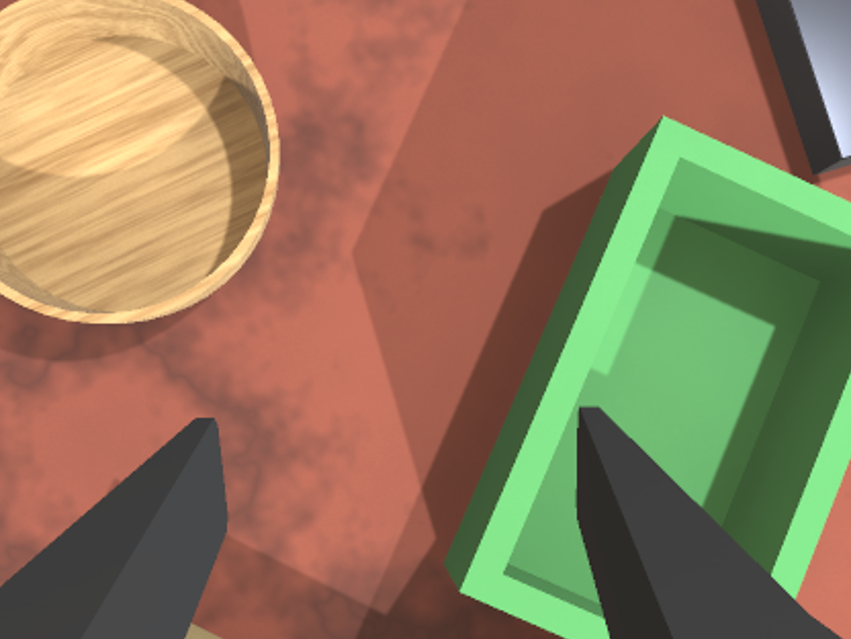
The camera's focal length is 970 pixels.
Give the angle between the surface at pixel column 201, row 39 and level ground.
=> 82°
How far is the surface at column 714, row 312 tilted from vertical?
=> 90°
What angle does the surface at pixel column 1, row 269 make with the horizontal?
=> 81°
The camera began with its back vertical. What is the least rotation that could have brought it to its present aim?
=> 83°
